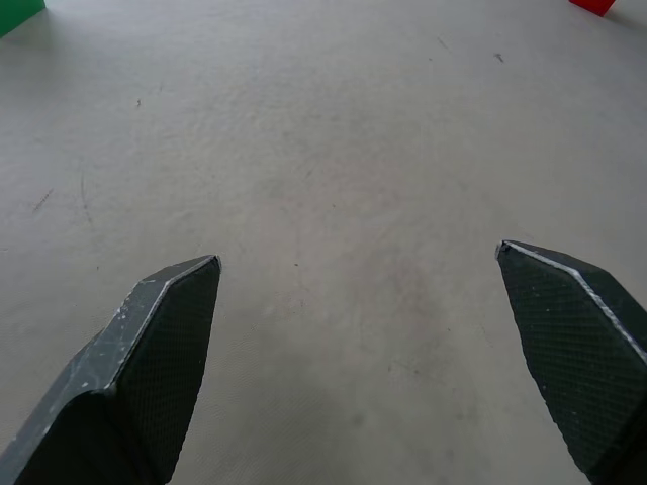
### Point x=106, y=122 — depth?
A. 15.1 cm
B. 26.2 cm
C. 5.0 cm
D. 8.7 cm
A. 15.1 cm

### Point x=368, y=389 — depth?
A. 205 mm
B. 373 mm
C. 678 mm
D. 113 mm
D. 113 mm

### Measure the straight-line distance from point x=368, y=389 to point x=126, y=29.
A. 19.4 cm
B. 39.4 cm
A. 19.4 cm

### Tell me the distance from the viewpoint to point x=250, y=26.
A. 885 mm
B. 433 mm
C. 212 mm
C. 212 mm

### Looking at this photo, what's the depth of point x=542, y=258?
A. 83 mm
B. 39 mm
A. 83 mm

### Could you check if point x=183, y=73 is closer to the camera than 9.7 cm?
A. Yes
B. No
B. No

